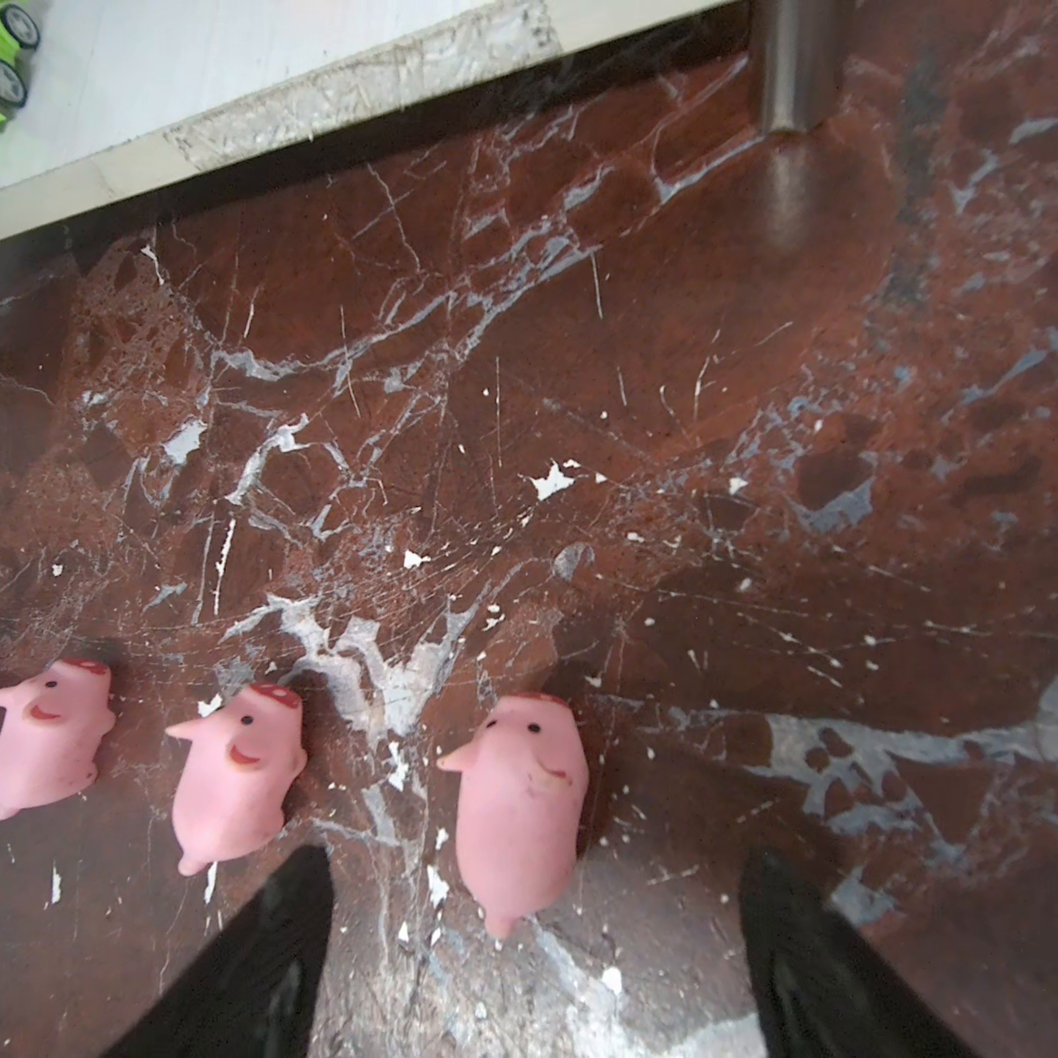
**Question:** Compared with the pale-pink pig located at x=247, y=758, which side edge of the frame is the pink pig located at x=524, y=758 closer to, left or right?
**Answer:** right

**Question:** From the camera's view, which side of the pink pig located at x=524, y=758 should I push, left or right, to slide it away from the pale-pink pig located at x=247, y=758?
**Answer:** left

